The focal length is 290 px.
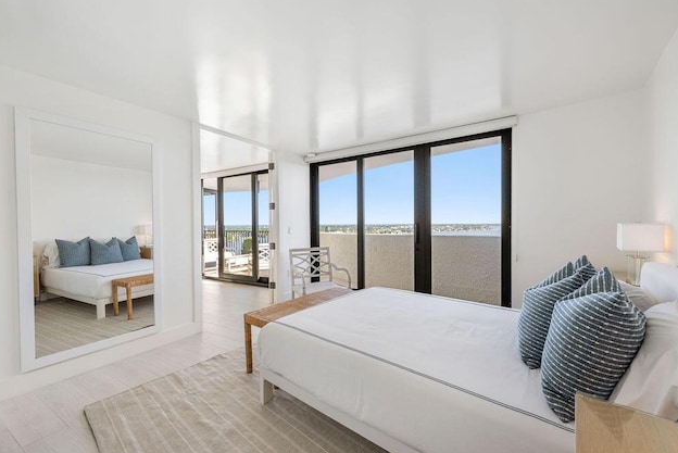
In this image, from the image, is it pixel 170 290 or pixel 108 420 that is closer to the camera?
pixel 108 420

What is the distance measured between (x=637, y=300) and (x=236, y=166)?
18.8ft

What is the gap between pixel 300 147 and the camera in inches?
171

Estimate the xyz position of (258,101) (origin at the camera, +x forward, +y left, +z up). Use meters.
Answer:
(2.68, 0.76, 1.17)

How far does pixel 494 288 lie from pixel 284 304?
2551 mm

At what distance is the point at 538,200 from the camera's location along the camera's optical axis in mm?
2995

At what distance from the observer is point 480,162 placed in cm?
352

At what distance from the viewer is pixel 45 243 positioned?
7.46ft

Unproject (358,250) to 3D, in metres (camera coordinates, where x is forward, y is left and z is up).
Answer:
(4.55, -0.30, -0.38)

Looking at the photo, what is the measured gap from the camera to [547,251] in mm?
2955

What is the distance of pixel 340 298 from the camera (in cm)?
246

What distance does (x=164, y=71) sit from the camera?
211 centimetres

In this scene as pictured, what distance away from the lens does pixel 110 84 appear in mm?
2312

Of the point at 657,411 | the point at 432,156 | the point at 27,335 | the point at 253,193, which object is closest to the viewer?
the point at 657,411

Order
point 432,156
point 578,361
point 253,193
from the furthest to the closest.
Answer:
point 253,193 > point 432,156 > point 578,361

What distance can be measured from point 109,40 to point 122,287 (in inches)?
83.3

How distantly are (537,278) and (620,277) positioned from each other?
631 mm

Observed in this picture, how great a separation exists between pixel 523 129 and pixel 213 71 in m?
3.04

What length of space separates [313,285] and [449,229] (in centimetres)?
198

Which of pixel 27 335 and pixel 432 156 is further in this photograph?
pixel 432 156

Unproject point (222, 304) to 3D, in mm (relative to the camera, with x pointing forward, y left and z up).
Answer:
(4373, 1777, -1188)

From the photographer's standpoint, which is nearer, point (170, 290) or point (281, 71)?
point (281, 71)

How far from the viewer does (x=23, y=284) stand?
2.12 metres
